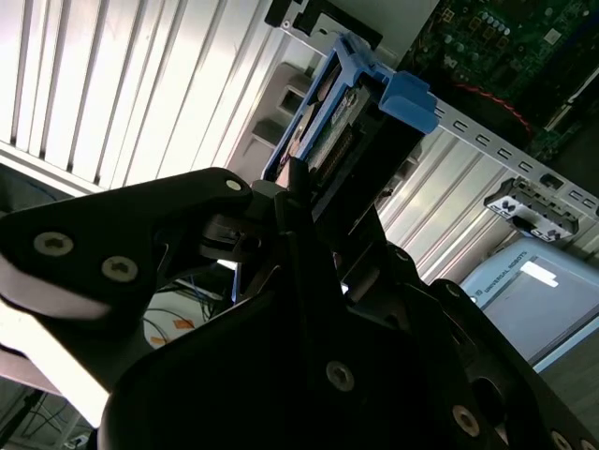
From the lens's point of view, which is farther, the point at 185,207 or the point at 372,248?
the point at 372,248

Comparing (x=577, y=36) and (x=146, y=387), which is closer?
(x=146, y=387)

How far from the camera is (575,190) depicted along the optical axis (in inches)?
11.89

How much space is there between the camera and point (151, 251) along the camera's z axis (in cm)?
7.7

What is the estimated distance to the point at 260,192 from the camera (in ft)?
0.40

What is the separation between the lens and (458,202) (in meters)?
0.50

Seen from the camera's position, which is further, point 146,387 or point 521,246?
point 521,246

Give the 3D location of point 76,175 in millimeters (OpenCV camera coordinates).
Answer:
(-321, -68, 532)

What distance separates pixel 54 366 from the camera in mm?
68

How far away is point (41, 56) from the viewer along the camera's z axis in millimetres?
449

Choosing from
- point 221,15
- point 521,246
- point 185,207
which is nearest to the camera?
point 185,207

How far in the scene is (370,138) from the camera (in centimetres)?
11.8

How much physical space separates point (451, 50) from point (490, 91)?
0.221 ft

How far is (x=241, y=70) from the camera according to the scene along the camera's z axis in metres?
0.44

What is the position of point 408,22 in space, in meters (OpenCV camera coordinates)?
(0.079, -0.144, 0.263)

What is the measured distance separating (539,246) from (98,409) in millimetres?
555

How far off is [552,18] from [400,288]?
421mm

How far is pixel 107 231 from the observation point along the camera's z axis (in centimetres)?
7.6

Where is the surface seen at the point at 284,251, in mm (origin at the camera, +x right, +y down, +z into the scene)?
(-4, 7, 94)

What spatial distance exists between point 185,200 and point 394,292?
2.40 inches

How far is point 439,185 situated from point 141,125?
0.40 metres

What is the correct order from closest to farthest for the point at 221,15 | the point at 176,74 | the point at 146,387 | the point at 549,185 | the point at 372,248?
the point at 146,387, the point at 372,248, the point at 549,185, the point at 221,15, the point at 176,74

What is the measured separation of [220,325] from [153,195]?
39 mm
